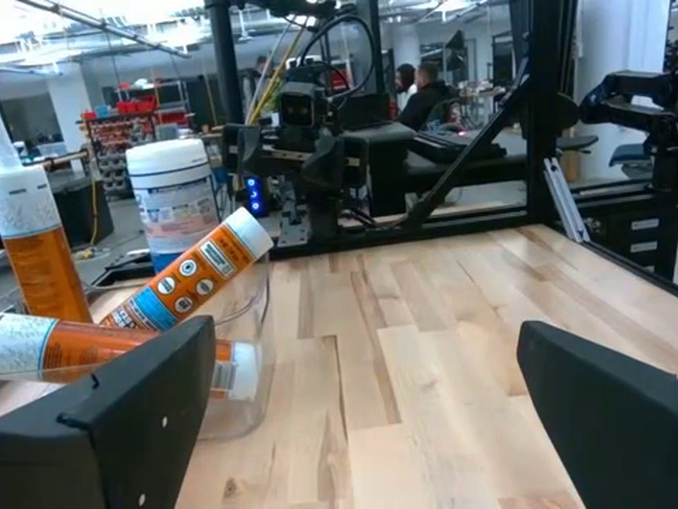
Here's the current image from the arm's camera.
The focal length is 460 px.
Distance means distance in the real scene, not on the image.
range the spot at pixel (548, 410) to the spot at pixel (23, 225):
0.426 m
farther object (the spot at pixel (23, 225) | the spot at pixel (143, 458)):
the spot at pixel (23, 225)
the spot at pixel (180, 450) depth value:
0.086 m
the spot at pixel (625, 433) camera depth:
0.075 m
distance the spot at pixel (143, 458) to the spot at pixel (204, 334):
0.029 m
